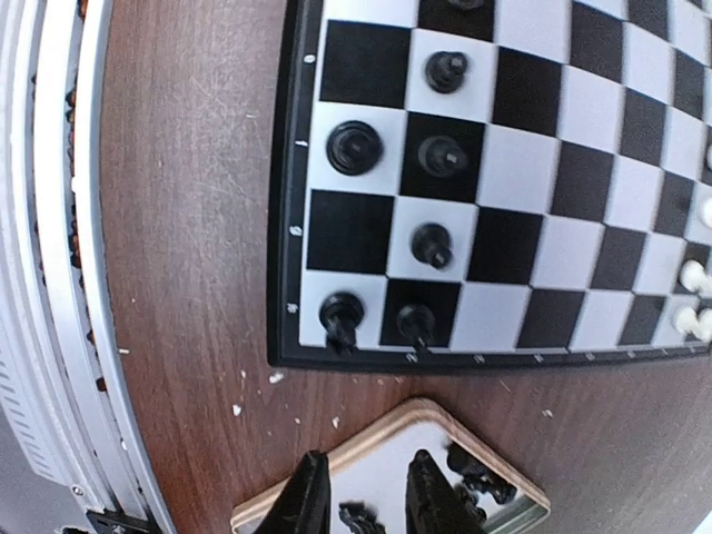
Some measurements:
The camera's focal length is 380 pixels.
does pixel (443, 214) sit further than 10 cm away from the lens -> yes
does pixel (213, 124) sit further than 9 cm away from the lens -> yes
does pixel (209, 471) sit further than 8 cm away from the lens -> yes
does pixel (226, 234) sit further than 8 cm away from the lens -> yes
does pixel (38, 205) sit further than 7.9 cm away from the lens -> yes
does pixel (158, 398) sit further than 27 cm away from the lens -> no
